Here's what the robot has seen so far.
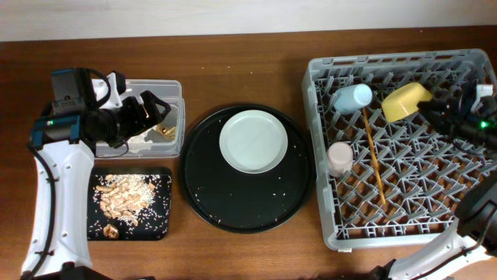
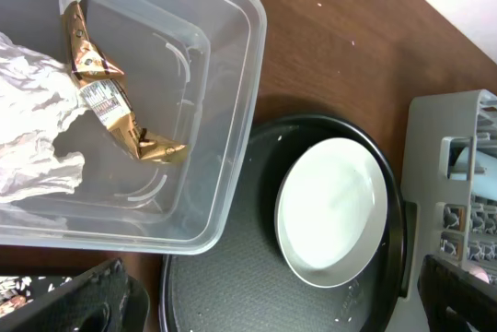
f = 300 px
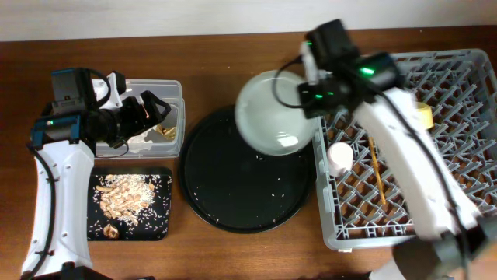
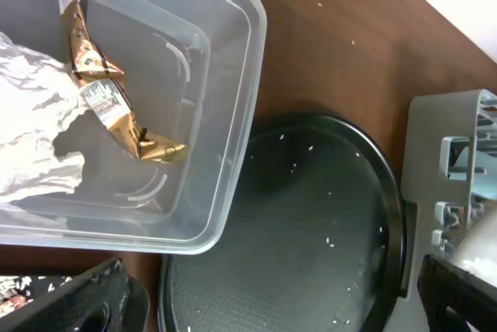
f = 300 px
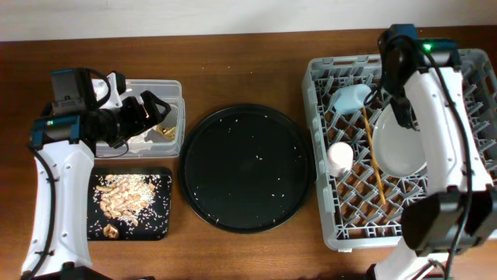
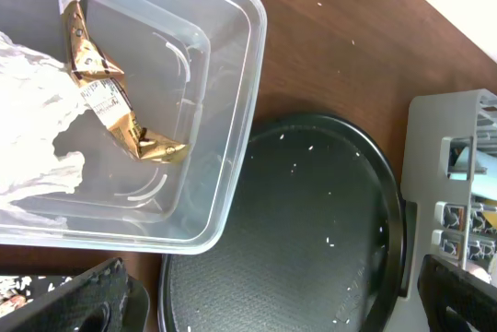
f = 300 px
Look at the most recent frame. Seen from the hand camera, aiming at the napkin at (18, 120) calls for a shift up.
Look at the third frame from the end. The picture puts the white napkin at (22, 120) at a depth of 198 millimetres.
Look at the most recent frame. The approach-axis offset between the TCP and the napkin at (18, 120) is 119 millimetres.
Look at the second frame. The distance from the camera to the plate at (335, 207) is 399 millimetres.
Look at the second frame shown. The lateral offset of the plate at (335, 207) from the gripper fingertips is 80 millimetres right.
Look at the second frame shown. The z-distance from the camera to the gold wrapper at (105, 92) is 218 millimetres.
